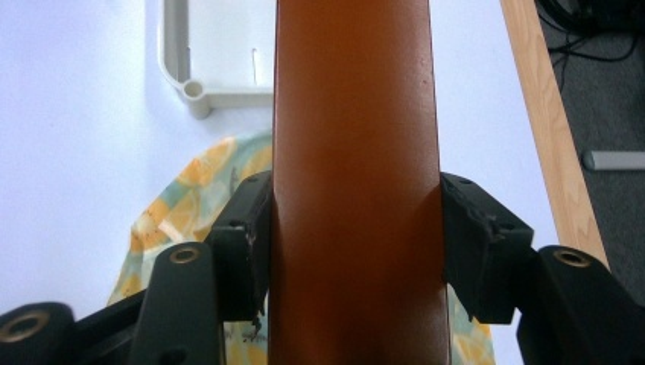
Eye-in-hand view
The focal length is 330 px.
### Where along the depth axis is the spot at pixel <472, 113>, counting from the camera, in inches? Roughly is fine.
13in

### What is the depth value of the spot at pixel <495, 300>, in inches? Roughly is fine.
3in

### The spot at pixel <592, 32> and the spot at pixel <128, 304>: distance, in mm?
1882mm

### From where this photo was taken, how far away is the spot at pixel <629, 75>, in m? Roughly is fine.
1.39m

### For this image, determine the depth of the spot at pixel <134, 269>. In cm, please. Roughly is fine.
23cm

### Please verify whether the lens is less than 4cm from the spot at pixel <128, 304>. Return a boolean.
false

